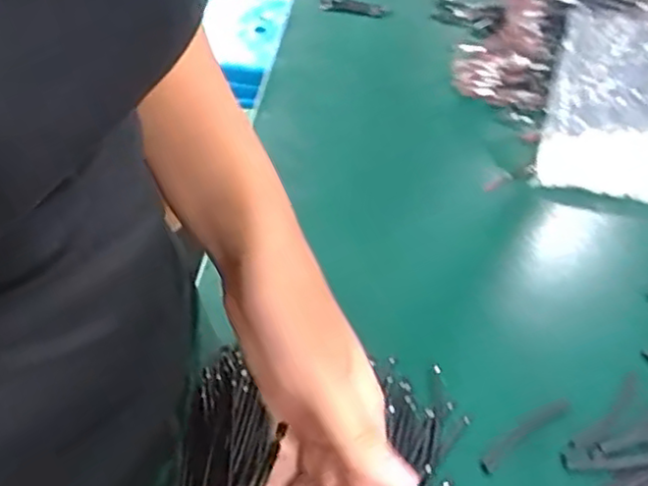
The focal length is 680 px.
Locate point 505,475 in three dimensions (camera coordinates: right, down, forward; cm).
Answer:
(14.4, 19.5, 61.0)

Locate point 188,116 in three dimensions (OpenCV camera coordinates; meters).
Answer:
(-0.073, -0.067, 0.349)

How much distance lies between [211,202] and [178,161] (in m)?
0.03

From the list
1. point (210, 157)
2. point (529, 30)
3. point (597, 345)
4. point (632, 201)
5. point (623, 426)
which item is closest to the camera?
point (210, 157)

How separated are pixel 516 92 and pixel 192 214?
2.250 ft

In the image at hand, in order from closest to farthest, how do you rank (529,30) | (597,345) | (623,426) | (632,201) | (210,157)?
(210,157) → (623,426) → (597,345) → (632,201) → (529,30)

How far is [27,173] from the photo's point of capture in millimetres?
192

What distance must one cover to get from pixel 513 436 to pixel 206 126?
43.9 cm

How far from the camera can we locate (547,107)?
0.90 metres

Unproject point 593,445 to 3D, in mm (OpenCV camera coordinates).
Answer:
(222, 173, 640)

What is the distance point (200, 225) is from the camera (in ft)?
1.14

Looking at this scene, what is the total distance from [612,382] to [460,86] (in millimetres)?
459

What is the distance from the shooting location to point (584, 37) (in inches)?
35.58

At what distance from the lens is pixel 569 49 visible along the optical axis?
892 millimetres

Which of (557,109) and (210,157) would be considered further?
(557,109)

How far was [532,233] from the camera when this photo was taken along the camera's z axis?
2.736 feet

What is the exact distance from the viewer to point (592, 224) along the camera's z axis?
2.767 ft

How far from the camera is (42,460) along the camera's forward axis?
28.5 cm

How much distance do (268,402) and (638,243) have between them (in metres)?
0.61

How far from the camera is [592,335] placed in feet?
2.46

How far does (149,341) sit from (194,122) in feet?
0.38

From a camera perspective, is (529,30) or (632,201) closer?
(632,201)

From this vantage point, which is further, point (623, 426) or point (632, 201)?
point (632, 201)
